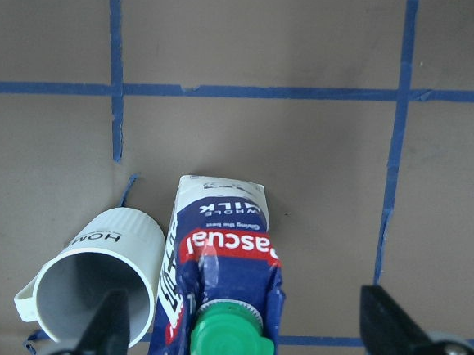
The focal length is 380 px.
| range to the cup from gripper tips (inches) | 5 |
